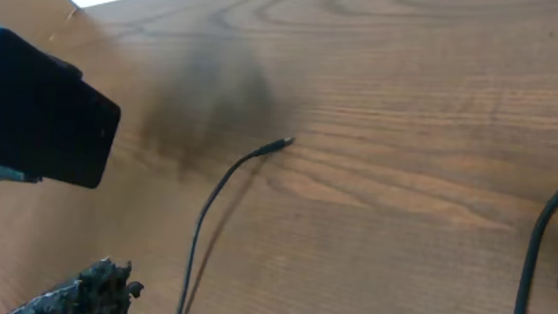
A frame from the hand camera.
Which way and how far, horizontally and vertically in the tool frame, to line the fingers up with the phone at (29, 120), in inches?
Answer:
7.4 in to the left, 1.4 in down
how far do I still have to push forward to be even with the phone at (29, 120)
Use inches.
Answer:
6.9 in
